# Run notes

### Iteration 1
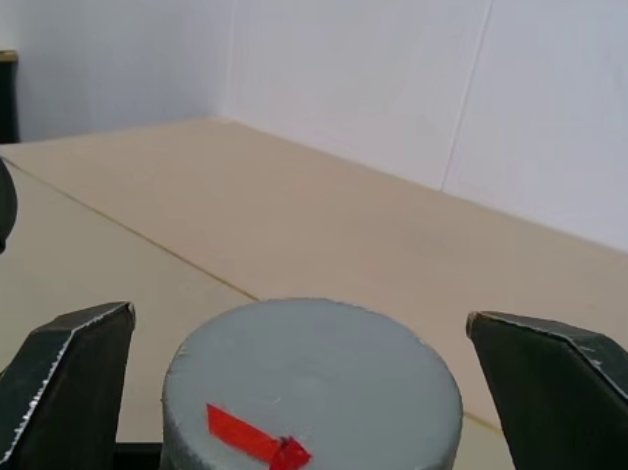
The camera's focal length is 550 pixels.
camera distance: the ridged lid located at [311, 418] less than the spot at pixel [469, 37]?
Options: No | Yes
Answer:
Yes
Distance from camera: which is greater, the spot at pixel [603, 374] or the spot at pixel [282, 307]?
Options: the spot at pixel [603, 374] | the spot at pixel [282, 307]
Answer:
the spot at pixel [282, 307]
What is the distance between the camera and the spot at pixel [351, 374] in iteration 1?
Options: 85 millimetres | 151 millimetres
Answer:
85 millimetres

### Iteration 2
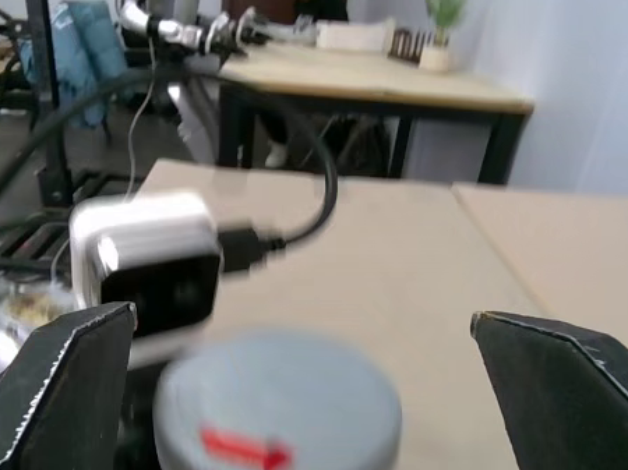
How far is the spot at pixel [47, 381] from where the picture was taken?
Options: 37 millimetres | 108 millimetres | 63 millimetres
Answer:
63 millimetres
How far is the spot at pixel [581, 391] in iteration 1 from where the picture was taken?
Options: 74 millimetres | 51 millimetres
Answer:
74 millimetres

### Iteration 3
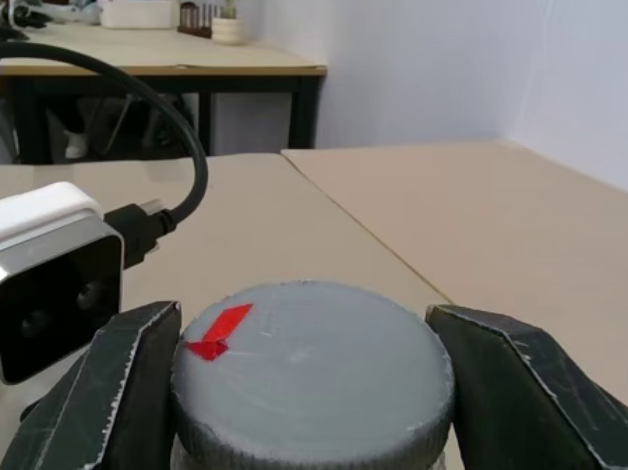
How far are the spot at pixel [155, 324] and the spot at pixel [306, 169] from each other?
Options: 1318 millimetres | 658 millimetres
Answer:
658 millimetres
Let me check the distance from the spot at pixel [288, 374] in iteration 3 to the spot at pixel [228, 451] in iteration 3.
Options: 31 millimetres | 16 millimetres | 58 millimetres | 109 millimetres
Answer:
16 millimetres
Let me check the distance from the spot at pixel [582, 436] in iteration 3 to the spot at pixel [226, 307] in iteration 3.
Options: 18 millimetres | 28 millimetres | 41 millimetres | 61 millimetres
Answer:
61 millimetres
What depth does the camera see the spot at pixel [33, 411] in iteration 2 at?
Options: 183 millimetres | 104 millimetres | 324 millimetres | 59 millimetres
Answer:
59 millimetres
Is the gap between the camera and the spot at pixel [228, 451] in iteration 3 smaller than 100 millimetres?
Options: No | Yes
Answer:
Yes
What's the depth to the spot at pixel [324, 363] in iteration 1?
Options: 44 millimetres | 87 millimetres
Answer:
87 millimetres
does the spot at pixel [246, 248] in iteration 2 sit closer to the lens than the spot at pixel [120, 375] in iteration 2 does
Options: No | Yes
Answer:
No
